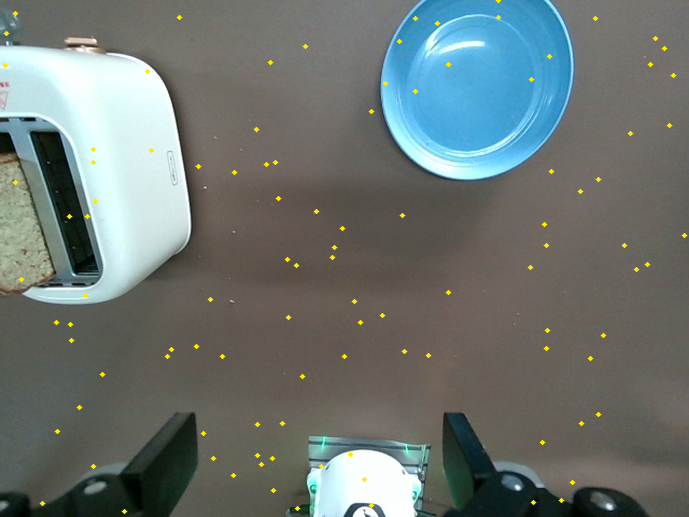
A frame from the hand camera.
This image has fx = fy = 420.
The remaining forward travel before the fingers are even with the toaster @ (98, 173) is 8 inches.
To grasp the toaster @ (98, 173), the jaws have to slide left.
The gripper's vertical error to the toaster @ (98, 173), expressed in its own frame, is 5 inches up.
